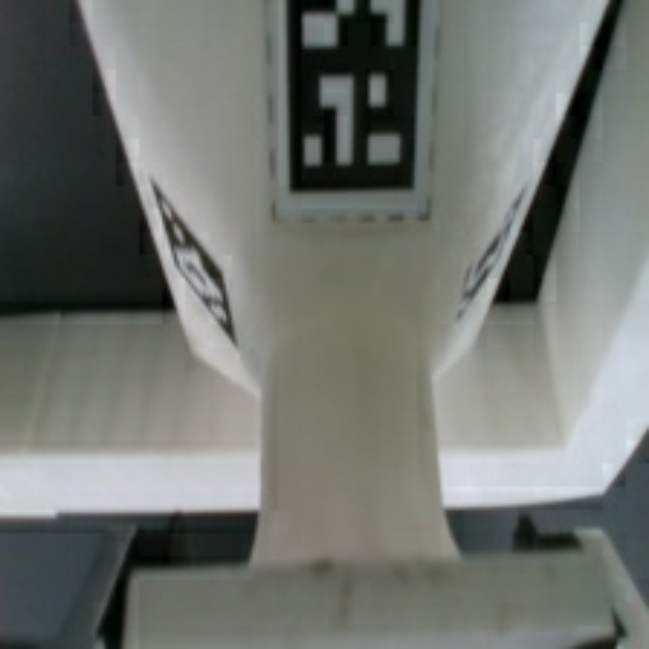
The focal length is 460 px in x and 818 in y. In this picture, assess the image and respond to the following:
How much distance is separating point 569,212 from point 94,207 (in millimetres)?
129

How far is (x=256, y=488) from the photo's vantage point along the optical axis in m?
0.14

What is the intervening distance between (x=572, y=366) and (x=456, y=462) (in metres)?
0.03

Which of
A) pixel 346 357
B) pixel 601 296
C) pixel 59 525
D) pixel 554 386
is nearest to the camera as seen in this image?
pixel 346 357

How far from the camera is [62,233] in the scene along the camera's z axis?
0.433 ft

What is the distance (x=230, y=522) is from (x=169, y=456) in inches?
3.59

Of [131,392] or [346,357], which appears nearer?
[346,357]

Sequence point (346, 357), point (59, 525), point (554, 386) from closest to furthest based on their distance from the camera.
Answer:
1. point (346, 357)
2. point (554, 386)
3. point (59, 525)

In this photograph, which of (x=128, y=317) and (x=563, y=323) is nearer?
(x=563, y=323)

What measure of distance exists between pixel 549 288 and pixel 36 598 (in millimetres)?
282

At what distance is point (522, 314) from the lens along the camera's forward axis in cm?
13.9

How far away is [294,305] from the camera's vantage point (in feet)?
0.26

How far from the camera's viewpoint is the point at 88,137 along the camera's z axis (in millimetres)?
117

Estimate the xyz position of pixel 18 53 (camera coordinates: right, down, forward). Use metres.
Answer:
(-0.072, -0.035, 0.106)

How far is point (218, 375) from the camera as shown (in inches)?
5.41

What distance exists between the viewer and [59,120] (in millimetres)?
115

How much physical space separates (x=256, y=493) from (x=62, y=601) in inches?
7.56

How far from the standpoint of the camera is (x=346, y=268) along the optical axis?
3.01 inches

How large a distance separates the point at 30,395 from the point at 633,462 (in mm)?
223

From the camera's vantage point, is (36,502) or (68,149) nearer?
(68,149)

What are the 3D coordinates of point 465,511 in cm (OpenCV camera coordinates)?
(6.2, 4.9, 20.9)

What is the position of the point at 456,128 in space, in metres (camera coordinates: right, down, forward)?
(0.020, -0.017, 0.072)

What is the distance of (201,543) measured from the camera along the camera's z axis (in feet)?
0.74
